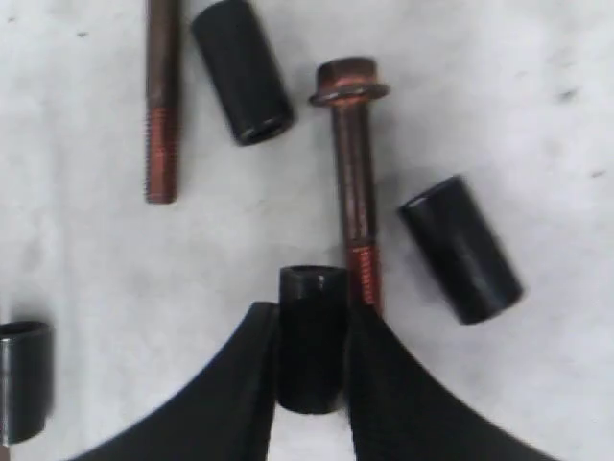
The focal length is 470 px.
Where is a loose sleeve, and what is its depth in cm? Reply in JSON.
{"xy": [460, 250], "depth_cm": 11.8}
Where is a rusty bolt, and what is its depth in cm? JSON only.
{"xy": [354, 183], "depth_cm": 12.8}
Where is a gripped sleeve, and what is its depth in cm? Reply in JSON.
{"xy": [312, 336], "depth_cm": 11.2}
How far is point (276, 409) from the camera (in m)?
0.146
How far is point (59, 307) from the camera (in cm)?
15.7
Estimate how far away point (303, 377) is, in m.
0.112
